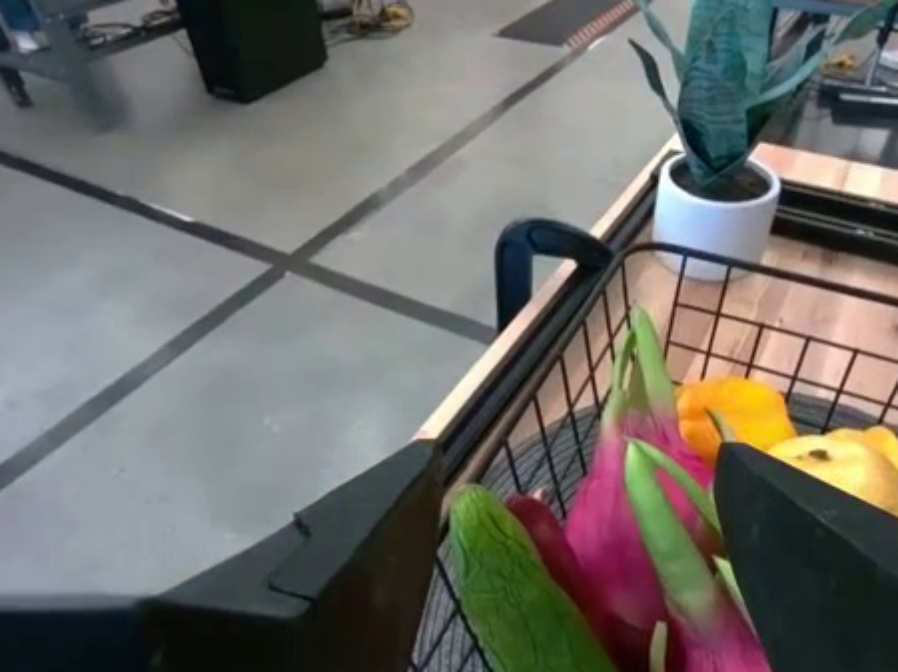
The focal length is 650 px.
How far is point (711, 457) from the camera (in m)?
0.32
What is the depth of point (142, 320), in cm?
179.7
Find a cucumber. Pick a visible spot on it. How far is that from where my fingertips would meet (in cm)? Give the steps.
Where the fingertips would meet: pixel (592, 474), depth: about 11.0 cm
Cucumber: pixel (519, 593), depth: about 22.7 cm
Ahead = object depth - fingertip depth = 22.7 - 11.0 = 11.7 cm
Right of the fingertips: about -1.5 cm
Down from the fingertips: about 6.3 cm
Straight-line distance = sqrt(ahead^2 + right^2 + down^2) = sqrt(11.7^2 + (-1.5)^2 + 6.3^2) = 13.4 cm
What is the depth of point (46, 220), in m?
2.19
